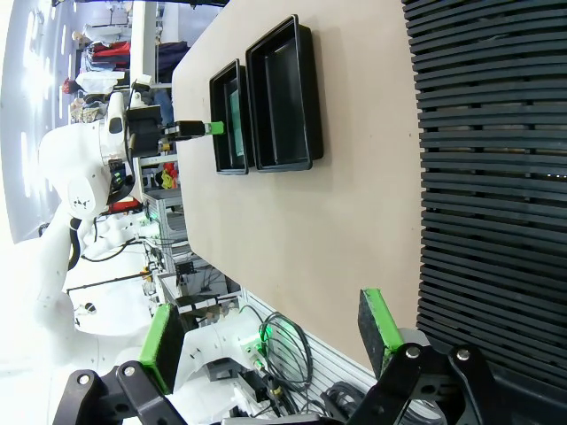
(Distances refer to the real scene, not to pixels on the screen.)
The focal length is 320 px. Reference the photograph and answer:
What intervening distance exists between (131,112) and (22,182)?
4.800 m

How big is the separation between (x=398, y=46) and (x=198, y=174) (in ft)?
2.150

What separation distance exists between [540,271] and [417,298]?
138mm

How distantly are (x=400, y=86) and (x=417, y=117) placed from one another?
0.050 m

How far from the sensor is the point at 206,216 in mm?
810

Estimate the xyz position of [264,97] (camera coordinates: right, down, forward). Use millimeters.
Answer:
(-31, -179, 451)

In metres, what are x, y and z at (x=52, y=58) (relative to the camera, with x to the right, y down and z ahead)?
(-5.057, -3.481, 5.029)

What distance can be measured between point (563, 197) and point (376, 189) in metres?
0.190

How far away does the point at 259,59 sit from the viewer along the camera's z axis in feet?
1.434

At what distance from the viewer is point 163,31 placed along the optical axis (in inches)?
155.27

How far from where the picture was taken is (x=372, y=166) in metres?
0.316

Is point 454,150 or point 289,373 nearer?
point 454,150

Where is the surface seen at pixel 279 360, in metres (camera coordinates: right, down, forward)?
(-0.018, 0.436, 0.922)

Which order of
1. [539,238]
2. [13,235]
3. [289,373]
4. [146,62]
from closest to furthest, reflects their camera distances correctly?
[539,238]
[289,373]
[146,62]
[13,235]

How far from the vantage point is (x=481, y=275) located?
0.208 meters

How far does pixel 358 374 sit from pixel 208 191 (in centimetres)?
54.8

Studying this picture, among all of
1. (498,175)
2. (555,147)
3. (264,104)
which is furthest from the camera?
(264,104)

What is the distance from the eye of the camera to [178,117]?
3.020 feet

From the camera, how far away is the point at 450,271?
23.6 cm

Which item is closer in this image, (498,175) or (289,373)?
(498,175)

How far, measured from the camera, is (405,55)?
25.1 centimetres

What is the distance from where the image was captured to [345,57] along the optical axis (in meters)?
0.315

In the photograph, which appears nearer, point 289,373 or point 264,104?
point 264,104
